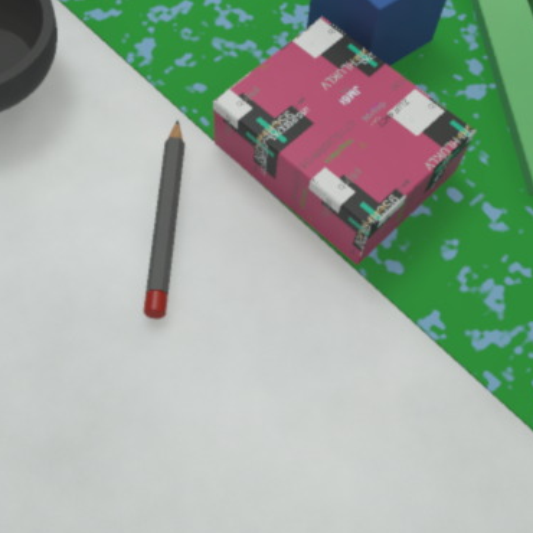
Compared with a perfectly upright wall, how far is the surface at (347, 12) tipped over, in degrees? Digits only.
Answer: 0
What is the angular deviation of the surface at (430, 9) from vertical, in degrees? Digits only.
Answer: 0
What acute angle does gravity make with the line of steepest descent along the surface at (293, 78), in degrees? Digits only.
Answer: 90
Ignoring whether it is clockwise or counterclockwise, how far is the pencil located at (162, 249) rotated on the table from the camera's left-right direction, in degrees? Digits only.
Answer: 87
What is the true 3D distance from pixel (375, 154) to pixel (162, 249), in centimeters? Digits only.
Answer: 10.3
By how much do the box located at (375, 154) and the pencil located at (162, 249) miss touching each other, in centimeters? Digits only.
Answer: 1.4
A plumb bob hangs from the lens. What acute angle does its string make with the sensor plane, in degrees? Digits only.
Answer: 63
